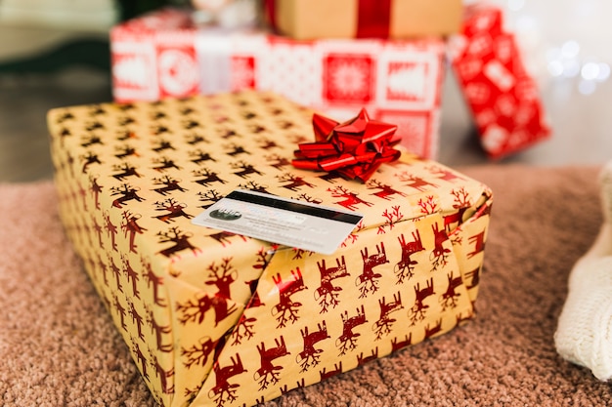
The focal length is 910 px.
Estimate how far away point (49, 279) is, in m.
0.659
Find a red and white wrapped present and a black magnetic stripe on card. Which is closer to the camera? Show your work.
Red and white wrapped present: pixel (284, 70), depth: about 86.2 cm
Black magnetic stripe on card: pixel (294, 207), depth: about 52.5 cm
Depths: 52.5 < 86.2
Closer to the camera: black magnetic stripe on card
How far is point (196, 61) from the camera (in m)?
0.867
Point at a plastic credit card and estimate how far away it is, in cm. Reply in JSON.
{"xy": [280, 221], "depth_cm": 50.9}
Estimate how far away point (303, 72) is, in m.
0.861
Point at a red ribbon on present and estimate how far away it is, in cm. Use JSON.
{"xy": [349, 146], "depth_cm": 57.7}
